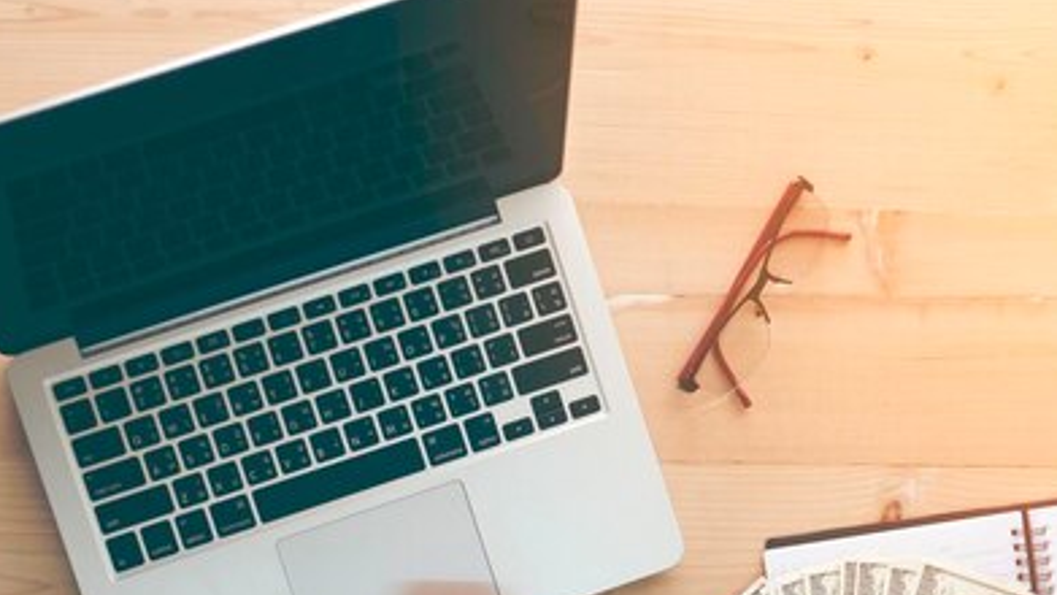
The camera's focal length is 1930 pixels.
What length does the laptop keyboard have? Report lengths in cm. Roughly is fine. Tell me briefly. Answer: 27 centimeters end to end.
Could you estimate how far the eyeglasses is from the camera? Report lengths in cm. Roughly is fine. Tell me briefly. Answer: Approximately 107 centimeters.
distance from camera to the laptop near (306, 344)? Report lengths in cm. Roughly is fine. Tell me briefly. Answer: 100 centimeters from the camera.
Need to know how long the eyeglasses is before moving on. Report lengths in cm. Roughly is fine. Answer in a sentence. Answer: I'd guess 13 centimeters.
